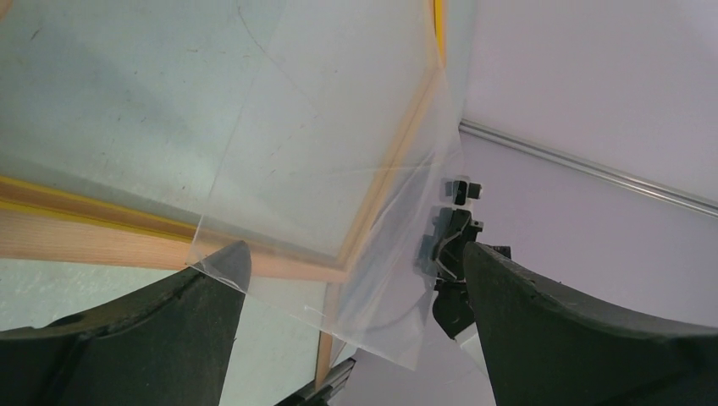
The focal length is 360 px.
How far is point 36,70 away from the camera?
112 mm

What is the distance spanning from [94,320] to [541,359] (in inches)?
3.75

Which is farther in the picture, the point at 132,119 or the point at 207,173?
the point at 207,173

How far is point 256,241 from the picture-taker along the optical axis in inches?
10.08

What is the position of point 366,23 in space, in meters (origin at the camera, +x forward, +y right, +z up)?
(0.294, 0.004, 0.147)

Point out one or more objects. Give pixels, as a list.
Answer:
- thin clear sheet (380, 296)

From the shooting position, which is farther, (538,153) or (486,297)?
(538,153)

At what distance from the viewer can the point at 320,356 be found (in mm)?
592

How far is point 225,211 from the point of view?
0.220 meters

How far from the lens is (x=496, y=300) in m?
0.111

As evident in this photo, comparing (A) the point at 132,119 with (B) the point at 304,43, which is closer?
(A) the point at 132,119

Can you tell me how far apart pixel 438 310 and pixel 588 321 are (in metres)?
0.534

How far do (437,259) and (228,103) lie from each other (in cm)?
34.5

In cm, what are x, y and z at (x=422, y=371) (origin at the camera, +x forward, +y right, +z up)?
(94.0, 16.1, -43.5)

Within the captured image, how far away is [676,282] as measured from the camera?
2.853ft

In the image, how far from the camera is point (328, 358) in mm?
643

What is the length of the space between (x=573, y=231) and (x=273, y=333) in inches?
34.04

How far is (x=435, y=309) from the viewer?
22.82 inches
